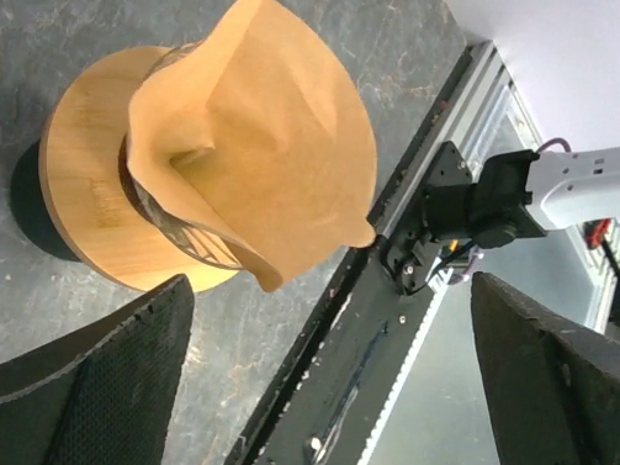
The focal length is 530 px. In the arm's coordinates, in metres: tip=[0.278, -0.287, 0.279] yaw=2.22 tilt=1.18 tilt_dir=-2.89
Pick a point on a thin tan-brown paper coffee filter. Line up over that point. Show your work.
Thin tan-brown paper coffee filter: pixel (252, 156)
Spot straight below the gripper: (52, 288)
Offset right in the picture ≈ 0.041 m
Offset up in the picture ≈ 0.063 m
Picture right, in the arm's axes = (cos(yaw), sin(yaw)) = (cos(2.22), sin(2.22)) = (-0.605, 0.797)
Picture up, in the arm's axes = (-sin(yaw), cos(yaw)) = (-0.797, -0.605)
Move = offset right × picture right + offset up × picture up = 0.041 × (-0.605, 0.797) + 0.063 × (-0.797, -0.605) = (-0.075, -0.005) m
Goal = tip + move = (0.278, -0.287) + (-0.075, -0.005) = (0.203, -0.292) m
Distance to move = √((-0.075)² + (-0.005)²) = 0.075 m
Lined up before the move (within 0.02 m)? 0.075 ≥ 0.02, so no
